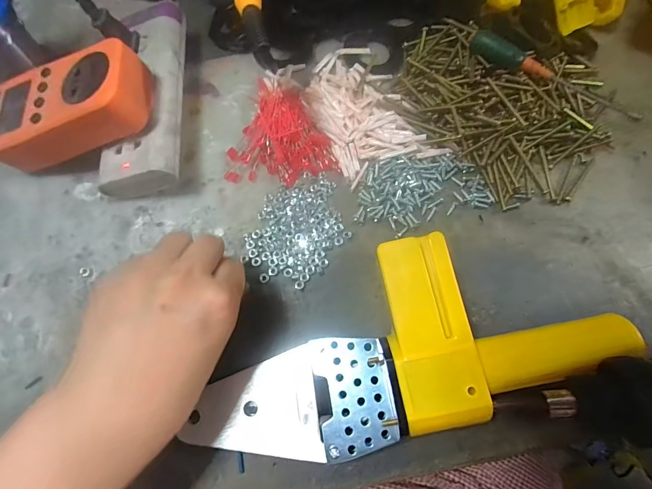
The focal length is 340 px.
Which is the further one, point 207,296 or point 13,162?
point 13,162

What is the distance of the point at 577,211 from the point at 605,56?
0.719ft

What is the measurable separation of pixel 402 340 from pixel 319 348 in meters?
0.055

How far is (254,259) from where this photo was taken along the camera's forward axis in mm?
264

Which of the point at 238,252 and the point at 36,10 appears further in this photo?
the point at 36,10

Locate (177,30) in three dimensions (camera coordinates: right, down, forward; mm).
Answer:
(-129, -185, 299)

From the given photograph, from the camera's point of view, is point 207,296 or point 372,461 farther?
point 372,461

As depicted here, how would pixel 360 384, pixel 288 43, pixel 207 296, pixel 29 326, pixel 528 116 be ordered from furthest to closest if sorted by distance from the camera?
pixel 288 43 → pixel 528 116 → pixel 29 326 → pixel 360 384 → pixel 207 296

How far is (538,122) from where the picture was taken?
30.2 cm

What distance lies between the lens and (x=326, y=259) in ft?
0.871

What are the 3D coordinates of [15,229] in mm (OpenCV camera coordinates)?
(-241, -11, 268)

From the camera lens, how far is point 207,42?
33.3 centimetres

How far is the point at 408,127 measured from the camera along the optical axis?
30.1cm

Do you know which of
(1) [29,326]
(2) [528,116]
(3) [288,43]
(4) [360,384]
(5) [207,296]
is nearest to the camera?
(5) [207,296]

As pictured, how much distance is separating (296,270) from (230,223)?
0.067 meters

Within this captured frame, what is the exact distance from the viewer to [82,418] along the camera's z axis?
149mm

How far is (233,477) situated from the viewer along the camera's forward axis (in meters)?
0.219

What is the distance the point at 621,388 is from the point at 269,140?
28.0cm

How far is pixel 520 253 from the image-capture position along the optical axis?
27.4 centimetres

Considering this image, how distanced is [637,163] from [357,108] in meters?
0.256

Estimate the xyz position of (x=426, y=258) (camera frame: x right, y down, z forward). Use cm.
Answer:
(6.2, 0.9, 21.1)

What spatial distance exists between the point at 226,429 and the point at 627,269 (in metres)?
0.321

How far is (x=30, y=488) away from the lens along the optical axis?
0.140 meters
